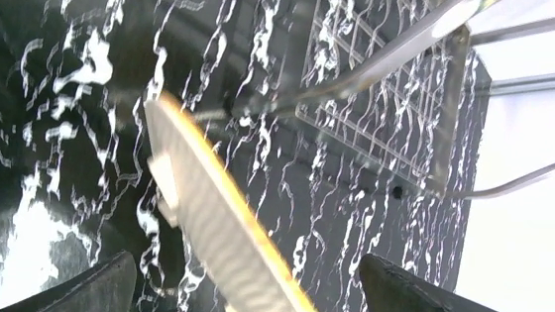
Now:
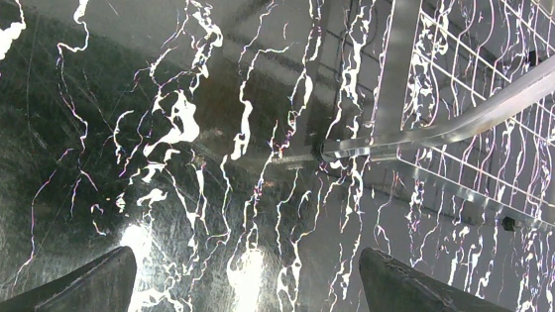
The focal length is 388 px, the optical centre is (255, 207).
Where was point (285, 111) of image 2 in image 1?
[199, 64]
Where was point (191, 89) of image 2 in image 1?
[104, 32]
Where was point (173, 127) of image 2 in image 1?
[85, 64]
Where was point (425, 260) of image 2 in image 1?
[324, 218]
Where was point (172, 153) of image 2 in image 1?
[83, 93]
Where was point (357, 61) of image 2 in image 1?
[268, 29]
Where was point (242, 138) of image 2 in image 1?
[155, 86]
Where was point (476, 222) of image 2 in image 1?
[371, 191]
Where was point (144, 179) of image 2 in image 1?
[53, 116]
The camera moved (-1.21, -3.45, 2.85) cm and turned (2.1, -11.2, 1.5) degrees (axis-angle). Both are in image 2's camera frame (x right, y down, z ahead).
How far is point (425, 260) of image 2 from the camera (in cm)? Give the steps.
Same point in image 1: (324, 218)
Lens distortion: small
With the camera's turn undone = (324, 218) rotated by (-2.1, 11.2, -1.5) degrees = (407, 230)
Shift in y = 230 - 260 = -30 px
Pixels from centre = 230 - 207 = 23 px
Depth = (focal length * move down - pixels from centre * move ahead) / shift = (388 * (-3.45) - 23 * 2.85) / (-30) = (-1338.6 - 65.55) / (-30) = -1404.15 / (-30) = 46.8 cm
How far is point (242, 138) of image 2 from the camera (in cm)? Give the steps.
Same point in image 1: (155, 86)
Lens distortion: small
With the camera's turn undone = (155, 86) rotated by (-2.1, 11.2, -1.5) degrees = (231, 106)
Shift in y = 106 - 138 = -32 px
Pixels from centre = 106 - 207 = -101 px
Depth = (focal length * move down - pixels from centre * move ahead) / shift = (388 * (-3.45) - (-101) * 2.85) / (-32) = (-1338.6 - (-287.85)) / (-32) = -1050.75 / (-32) = 32.8 cm
